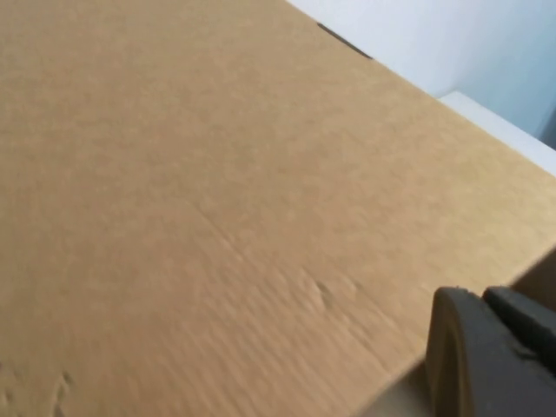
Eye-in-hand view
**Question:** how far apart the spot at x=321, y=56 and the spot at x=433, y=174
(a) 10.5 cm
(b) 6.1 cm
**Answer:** a

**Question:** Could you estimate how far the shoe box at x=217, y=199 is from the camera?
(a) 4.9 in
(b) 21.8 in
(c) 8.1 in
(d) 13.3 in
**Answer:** c

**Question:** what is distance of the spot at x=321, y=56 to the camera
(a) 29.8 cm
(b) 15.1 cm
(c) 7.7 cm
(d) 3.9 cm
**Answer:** a

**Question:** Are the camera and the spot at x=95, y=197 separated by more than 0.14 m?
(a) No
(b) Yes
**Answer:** b

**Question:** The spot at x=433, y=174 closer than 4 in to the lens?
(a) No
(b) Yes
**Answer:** a

